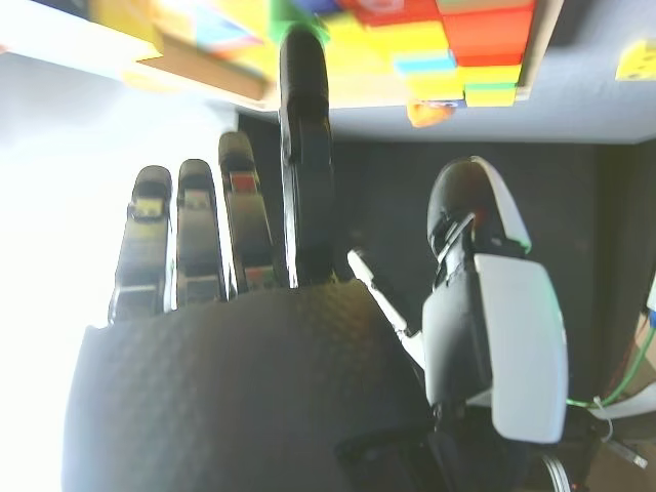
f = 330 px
Q: Which is nearest the camera out of the surface at 597,104 and the surface at 501,44?
A: The surface at 501,44
Q: Estimate the camera's range to the surface at 383,254. Report lengths in m.
A: 0.716 metres
Q: Please identify which of the surface at 547,153 and the surface at 66,260 is nearest the camera.
A: The surface at 66,260
Q: What is the distance between the camera and the surface at 110,243, in m?
A: 0.393 metres
Q: Is the surface at 570,56 less than 0.1 metres away from where the picture was taken?
A: No
